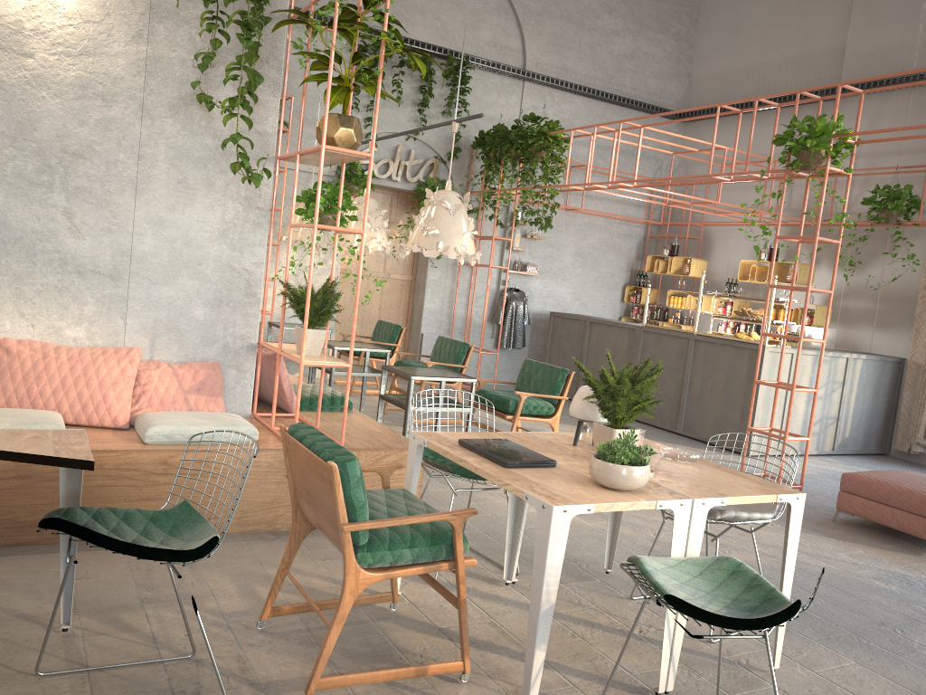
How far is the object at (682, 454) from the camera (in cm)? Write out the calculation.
Edges: (659, 450), (699, 460)
True size ≈ 20.6 cm
Apparent size = √((699 − 659)² + (460 − 450)²) = 41 px
Focal length ≈ 800 px
Depth = focal length × true size ÷ apparent size = 800 × 20.6 ÷ 41 = 402.0 cm
